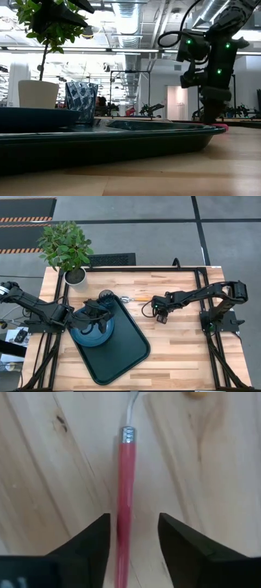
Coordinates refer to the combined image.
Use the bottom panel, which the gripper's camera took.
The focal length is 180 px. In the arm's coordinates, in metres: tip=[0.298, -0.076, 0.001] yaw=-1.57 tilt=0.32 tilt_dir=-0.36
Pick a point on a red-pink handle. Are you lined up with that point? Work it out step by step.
Red-pink handle: at (125, 500)
Where the gripper would land: (133, 519)
Gap right in the picture ~ -0.005 m
Gap up in the picture ~ 0.012 m
Picture right, in the arm's axes = (cos(yaw), sin(yaw)) = (cos(-1.57), sin(-1.57)) = (0.001, -1.000)
Picture up, in the arm's axes = (-sin(yaw), cos(yaw)) = (1.000, 0.001)
Move = gap right * picture right + gap up * picture up = -0.005 * (0.001, -1.000) + 0.012 * (1.000, 0.001) = (0.012, 0.005) m
Target = tip + move = (0.298, -0.076) + (0.012, 0.005) = (0.310, -0.071) m
Distance to move = sqrt(0.012**2 + 0.005**2) = 0.013 m
Lined up (within 0.02 m)? 0.013 < 0.02, so yes
